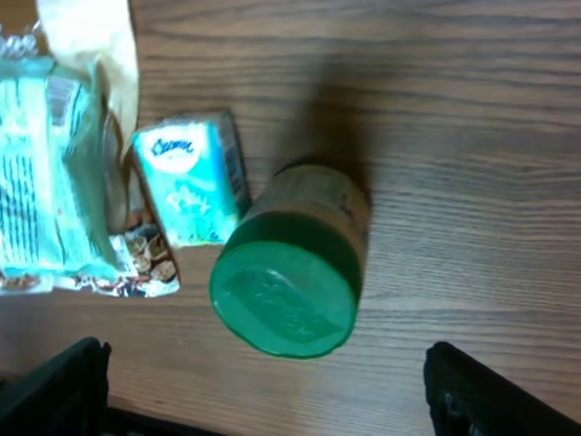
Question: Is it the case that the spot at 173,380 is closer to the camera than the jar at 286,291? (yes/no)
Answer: No.

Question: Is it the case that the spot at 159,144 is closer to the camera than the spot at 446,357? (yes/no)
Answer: No.

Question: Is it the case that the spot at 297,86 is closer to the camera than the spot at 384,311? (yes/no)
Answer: Yes.

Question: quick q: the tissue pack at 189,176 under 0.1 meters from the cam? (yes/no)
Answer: No.

